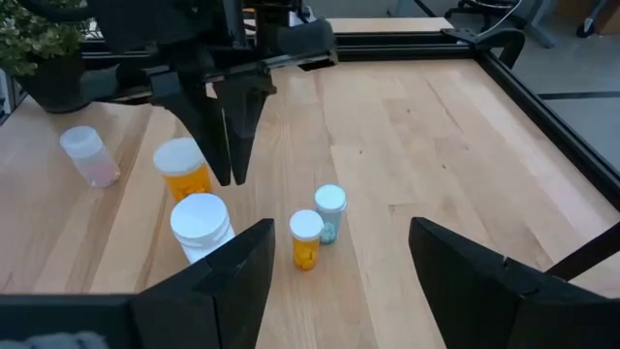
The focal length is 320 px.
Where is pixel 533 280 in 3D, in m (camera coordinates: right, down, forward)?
(0.045, 0.021, 0.062)

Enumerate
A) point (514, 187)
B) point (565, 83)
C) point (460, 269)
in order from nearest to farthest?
point (460, 269) → point (514, 187) → point (565, 83)

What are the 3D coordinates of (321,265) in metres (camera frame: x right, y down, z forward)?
(0.009, 0.081, 0.287)

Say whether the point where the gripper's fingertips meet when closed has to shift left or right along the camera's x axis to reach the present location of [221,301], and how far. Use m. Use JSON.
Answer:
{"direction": "left", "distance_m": 0.028}

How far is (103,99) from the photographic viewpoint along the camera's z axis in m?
0.22

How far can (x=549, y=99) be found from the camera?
200.6cm

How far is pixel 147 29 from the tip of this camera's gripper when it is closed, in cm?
13.7

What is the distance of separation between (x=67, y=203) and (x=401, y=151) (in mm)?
377

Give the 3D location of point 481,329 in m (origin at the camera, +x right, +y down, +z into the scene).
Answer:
(0.037, 0.033, 0.068)

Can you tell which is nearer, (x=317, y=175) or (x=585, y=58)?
(x=317, y=175)

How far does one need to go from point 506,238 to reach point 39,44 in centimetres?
50.2

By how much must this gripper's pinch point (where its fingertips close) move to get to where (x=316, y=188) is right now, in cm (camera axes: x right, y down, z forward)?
(-0.5, -0.5, 23.9)

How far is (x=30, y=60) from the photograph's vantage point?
0.33 meters

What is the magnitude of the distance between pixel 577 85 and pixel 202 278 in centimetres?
283.8

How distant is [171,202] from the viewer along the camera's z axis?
32.9 cm

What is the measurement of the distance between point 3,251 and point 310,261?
28.0 centimetres

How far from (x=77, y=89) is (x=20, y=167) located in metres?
0.12

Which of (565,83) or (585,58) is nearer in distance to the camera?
(565,83)

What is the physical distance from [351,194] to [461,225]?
0.12 meters

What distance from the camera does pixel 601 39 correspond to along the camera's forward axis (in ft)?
8.65

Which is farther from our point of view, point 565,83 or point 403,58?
point 565,83

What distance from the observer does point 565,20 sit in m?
2.84

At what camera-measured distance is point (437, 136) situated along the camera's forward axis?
41.7 cm

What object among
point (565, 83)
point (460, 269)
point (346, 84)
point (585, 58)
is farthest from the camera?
point (585, 58)

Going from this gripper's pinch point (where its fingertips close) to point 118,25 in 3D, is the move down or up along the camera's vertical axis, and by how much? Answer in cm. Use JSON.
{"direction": "up", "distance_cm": 9.3}

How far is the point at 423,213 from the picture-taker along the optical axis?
1.084ft

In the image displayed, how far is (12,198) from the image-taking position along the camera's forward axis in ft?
1.06
